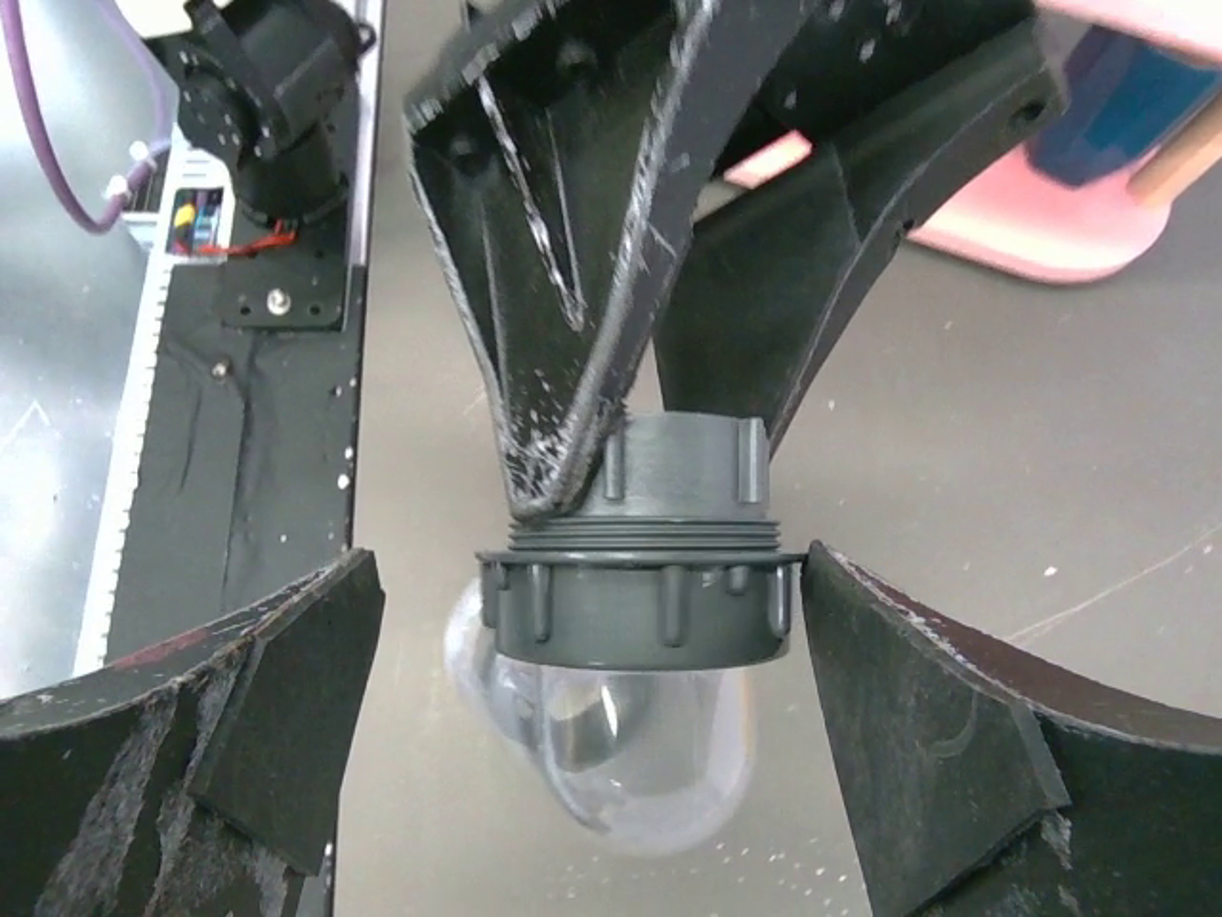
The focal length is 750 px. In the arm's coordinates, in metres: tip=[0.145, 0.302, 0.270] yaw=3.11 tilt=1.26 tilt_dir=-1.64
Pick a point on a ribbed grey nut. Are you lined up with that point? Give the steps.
Ribbed grey nut: at (669, 574)
Where the gripper would land, going straight down: (592, 566)
Error right in the image ≈ 0.011 m
Error up in the image ≈ -0.007 m
Image right, in the arm's axes = (cos(yaw), sin(yaw)) = (cos(3.11), sin(3.11)) = (-1.000, 0.032)
Image up, in the arm's axes = (-sin(yaw), cos(yaw)) = (-0.032, -1.000)
Move = error right × image right + error up × image up = 0.011 × (-1.000, 0.032) + (-0.007) × (-0.032, -1.000) = (-0.011, 0.007) m
New position = tip + move = (0.145, 0.302) + (-0.011, 0.007) = (0.134, 0.309) m
Length of the move = √((-0.011)² + 0.007²) = 0.013 m
Lined up (within 0.02 m)? 0.013 < 0.02, so yes
